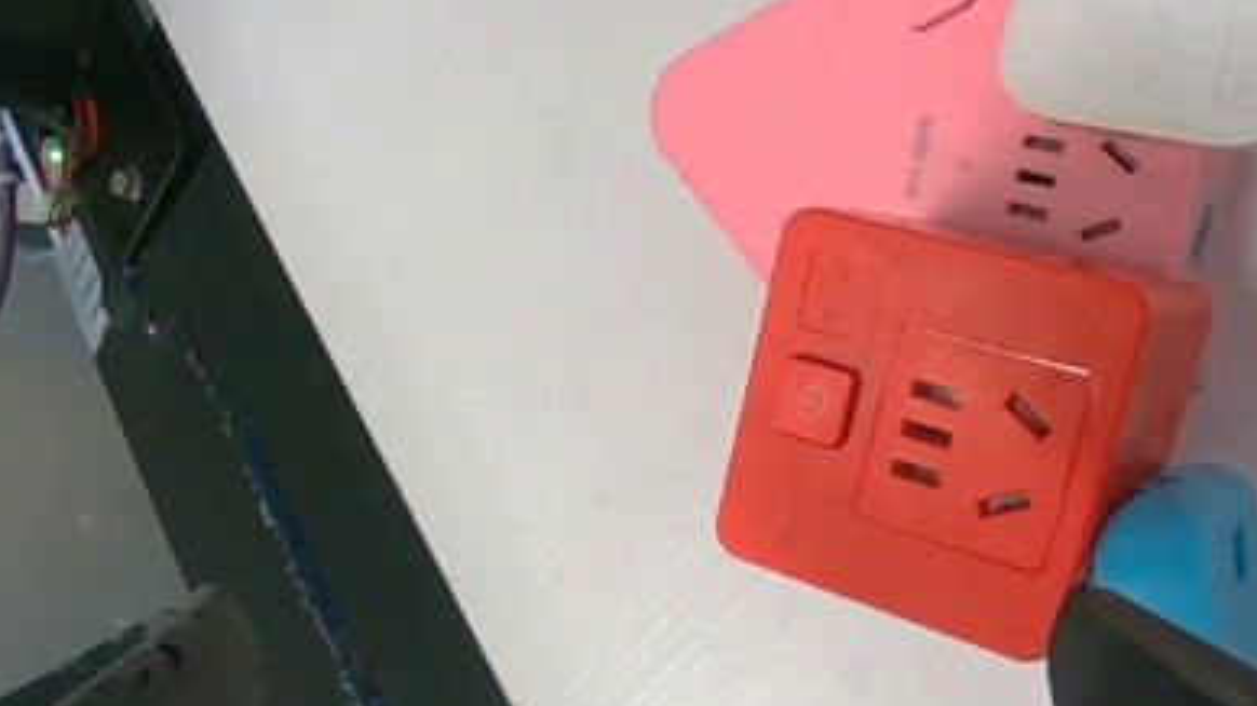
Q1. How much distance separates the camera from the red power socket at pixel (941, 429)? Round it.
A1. 8 inches

